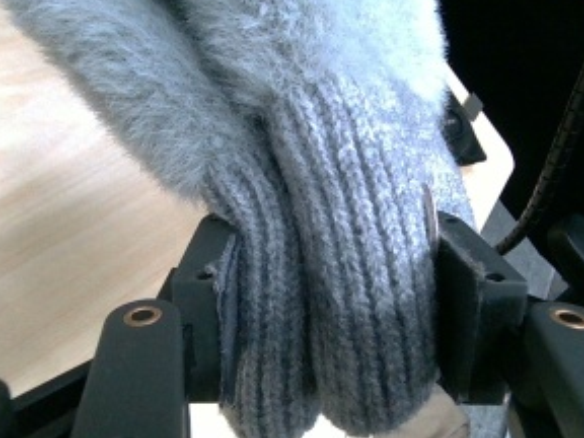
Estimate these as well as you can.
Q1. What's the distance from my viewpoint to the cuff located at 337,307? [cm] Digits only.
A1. 8.0

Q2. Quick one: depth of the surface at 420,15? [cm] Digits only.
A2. 9.9

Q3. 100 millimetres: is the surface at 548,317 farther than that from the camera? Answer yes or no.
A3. no

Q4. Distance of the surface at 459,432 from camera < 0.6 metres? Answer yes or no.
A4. yes

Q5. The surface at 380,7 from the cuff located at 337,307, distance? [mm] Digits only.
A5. 63

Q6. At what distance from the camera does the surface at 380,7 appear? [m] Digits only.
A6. 0.092

